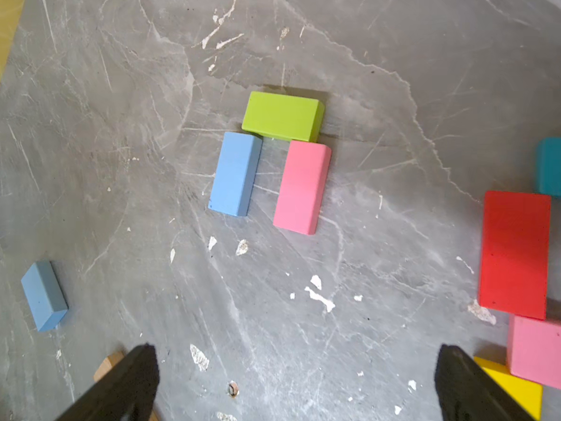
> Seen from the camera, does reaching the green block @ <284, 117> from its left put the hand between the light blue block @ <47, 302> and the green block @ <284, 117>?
Yes.
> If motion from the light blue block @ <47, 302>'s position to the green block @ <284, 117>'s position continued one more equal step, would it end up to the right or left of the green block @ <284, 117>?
Right.
